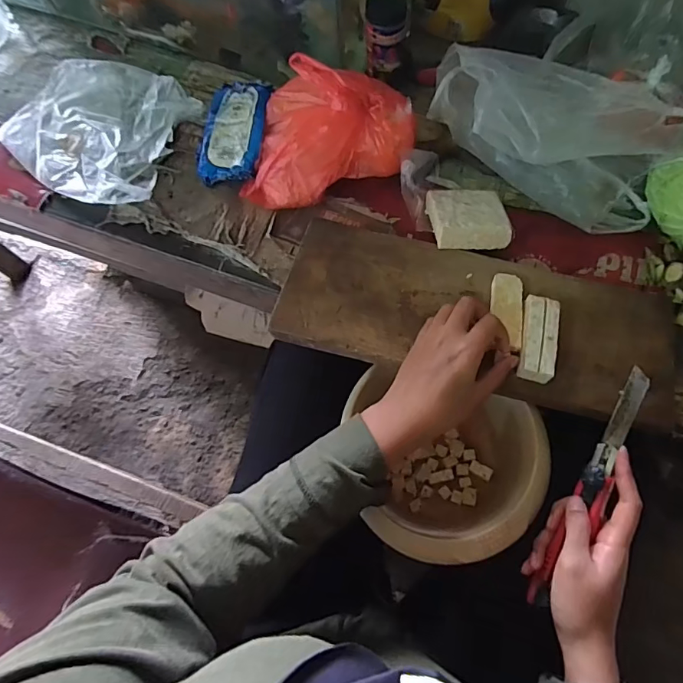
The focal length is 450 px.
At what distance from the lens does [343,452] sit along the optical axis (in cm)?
38.9

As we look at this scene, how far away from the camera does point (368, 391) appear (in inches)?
19.73

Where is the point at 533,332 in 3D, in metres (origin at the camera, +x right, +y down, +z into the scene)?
(0.193, -0.010, 0.426)

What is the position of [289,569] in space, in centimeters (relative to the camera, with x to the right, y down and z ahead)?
(-3.8, 18.2, 39.0)

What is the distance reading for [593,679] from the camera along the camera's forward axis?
0.343 m

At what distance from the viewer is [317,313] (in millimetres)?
485

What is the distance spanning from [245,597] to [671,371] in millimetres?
446

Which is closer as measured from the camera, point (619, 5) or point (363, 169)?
point (363, 169)

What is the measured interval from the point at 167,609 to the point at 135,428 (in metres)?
0.945

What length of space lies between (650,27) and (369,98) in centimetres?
43.5

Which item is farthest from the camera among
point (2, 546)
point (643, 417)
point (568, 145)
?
point (2, 546)

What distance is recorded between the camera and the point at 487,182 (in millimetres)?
564

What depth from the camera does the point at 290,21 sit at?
2.079ft

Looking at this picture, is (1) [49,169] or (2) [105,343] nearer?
(1) [49,169]

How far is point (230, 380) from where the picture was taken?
47.72 inches

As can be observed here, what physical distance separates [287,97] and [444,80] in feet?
0.645

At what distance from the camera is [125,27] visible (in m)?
0.703

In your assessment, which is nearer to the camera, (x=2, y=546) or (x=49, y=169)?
(x=49, y=169)

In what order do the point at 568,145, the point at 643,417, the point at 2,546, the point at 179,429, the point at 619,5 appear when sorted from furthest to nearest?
1. the point at 179,429
2. the point at 2,546
3. the point at 619,5
4. the point at 568,145
5. the point at 643,417

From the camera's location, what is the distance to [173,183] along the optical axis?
59.9 cm

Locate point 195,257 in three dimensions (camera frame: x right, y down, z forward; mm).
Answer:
(-170, -104, 559)

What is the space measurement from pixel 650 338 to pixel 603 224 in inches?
6.45

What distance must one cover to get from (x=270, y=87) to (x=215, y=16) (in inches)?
6.58
